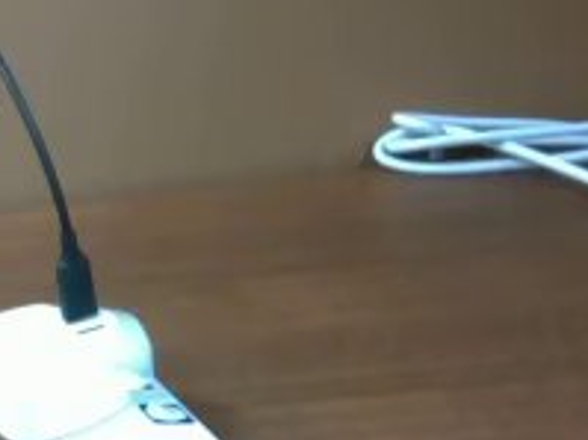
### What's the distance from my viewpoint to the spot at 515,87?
71.6cm

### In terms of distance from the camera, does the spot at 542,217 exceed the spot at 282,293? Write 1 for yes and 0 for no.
1

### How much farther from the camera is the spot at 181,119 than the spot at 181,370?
18.6cm

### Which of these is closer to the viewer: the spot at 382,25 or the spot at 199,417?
The spot at 199,417

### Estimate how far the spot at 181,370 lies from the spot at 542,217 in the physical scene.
26.6cm

